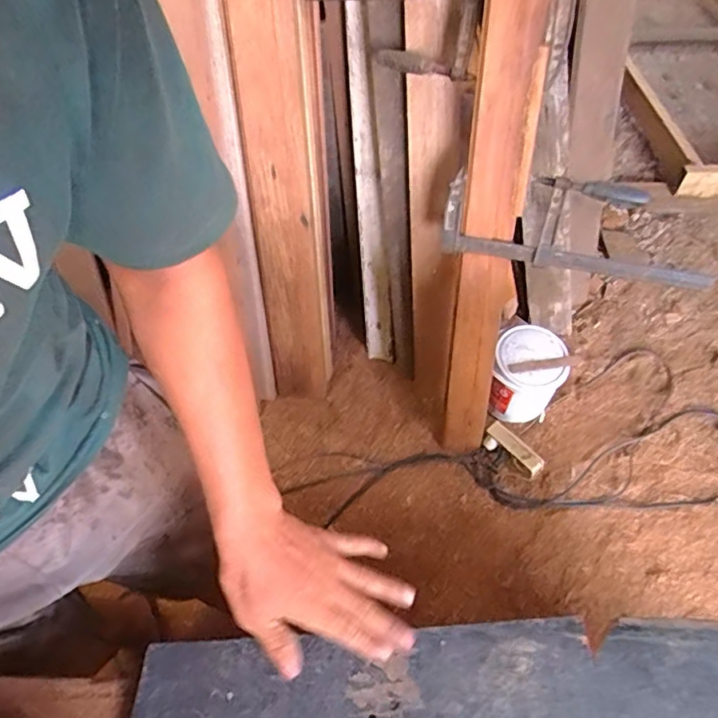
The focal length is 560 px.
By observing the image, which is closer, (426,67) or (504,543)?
(426,67)

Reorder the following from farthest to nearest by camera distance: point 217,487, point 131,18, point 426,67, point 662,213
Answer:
point 662,213 > point 426,67 > point 217,487 > point 131,18

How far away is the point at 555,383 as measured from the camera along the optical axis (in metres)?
1.314

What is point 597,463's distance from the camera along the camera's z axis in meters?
1.362

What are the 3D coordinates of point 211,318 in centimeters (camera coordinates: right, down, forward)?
(-11.4, -3.1, 43.3)

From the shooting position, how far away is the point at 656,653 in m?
0.512

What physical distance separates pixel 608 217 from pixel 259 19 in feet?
4.715

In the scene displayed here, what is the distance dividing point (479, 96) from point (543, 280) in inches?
26.22

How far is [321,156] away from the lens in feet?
4.327

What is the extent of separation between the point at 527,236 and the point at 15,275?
139.3cm

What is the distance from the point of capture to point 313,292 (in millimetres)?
1350

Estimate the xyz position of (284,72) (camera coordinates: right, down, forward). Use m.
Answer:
(-0.145, -0.562, 1.106)

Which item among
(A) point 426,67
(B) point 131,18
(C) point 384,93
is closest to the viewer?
(B) point 131,18

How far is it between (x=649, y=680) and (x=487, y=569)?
29.77 inches

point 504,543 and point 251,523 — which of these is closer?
point 251,523

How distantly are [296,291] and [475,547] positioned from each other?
73.4 centimetres

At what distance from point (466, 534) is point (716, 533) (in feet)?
1.894

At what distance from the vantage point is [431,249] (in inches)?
49.82

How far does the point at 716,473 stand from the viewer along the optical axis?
1376 mm

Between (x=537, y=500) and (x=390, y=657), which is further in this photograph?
(x=537, y=500)

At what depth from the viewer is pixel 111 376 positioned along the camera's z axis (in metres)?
0.529

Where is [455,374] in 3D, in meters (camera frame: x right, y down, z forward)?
(0.230, 0.036, 1.318)

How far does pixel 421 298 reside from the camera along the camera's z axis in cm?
134.8
